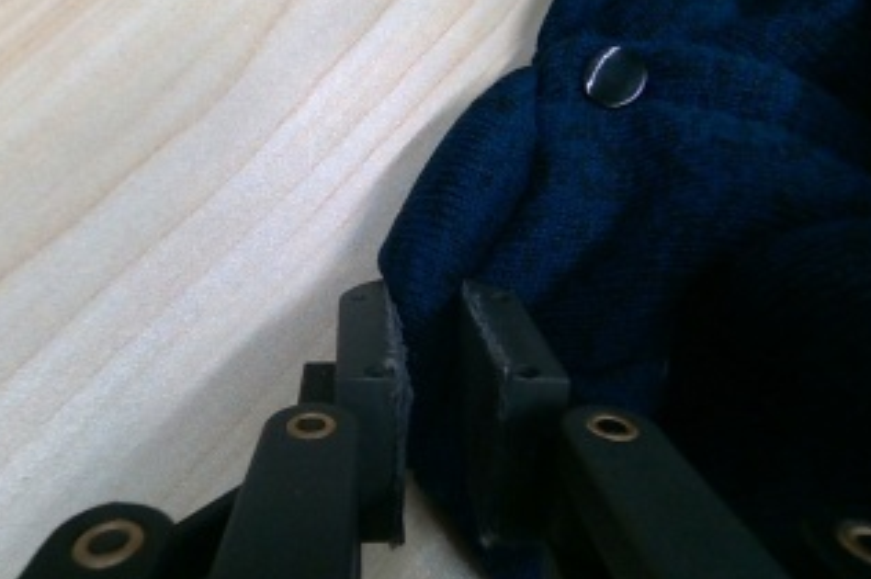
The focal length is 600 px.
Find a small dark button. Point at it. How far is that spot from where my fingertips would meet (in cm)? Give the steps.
Where the fingertips would meet: at (423, 334), depth ≈ 11.4 cm
Small dark button: at (618, 73), depth ≈ 10.7 cm
Forward = object depth - fingertip depth = 10.7 - 11.4 = -0.7 cm
Right of the fingertips ≈ 3.5 cm
Down from the fingertips ≈ -4.7 cm
Distance = √(forward² + right² + down²) = √((-0.7)² + 3.5² + (-4.7)²) = 5.9 cm
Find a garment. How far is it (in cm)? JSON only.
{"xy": [709, 224], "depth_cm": 9.6}
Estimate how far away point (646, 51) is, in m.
0.109
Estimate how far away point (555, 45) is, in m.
0.116
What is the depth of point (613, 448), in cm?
6.6
